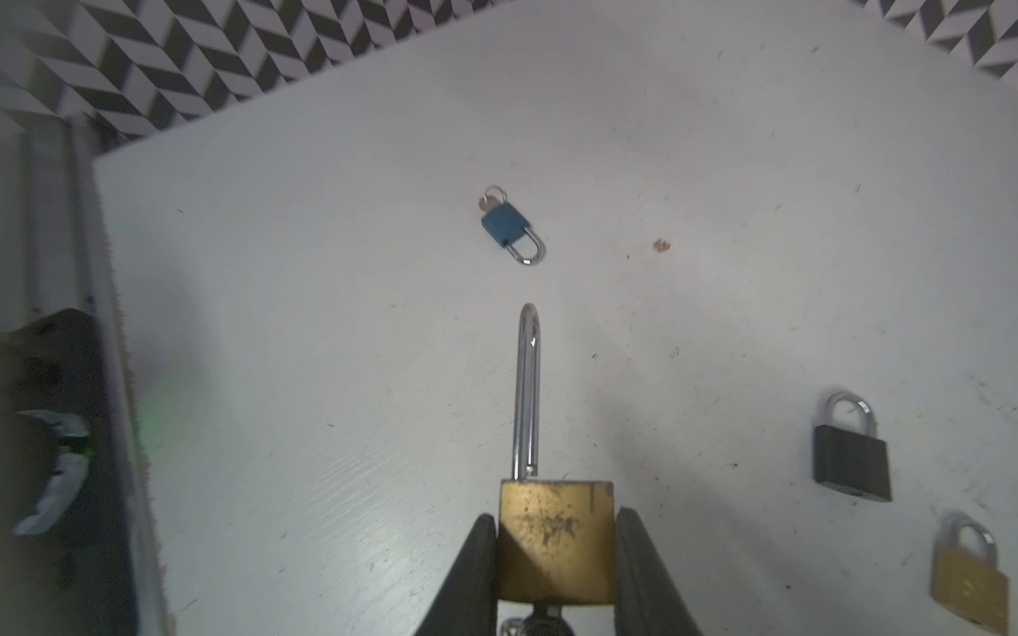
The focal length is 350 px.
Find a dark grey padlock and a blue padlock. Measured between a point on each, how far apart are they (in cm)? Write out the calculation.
Dark grey padlock: at (850, 456), depth ≈ 18.3 cm
Blue padlock: at (503, 221), depth ≈ 24.7 cm
Difference across the image ≈ 22.7 cm
Depth difference = 24.7 − 18.3 = 6.4 cm
Straight-line distance = √(difference across the image² + depth difference²) = √(22.7² + 6.4²) = 23.6 cm
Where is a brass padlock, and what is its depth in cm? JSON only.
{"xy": [959, 568], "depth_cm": 16.3}
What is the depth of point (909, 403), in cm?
20.4
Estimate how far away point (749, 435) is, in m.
0.198
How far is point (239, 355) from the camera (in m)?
0.219
